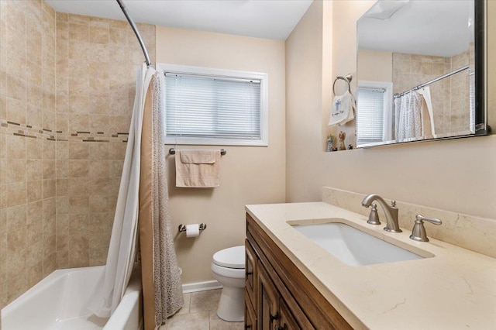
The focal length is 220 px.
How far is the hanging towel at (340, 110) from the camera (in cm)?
137.5
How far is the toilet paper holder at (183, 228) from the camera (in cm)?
199.1
